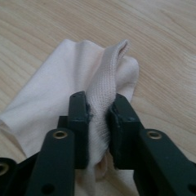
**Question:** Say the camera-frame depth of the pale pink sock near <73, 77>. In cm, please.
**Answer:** 10.6 centimeters

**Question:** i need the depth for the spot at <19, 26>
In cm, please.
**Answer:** 15.4 centimeters

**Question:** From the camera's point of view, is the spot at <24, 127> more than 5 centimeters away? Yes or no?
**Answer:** Yes

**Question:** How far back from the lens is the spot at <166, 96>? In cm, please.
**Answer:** 12.5 centimeters

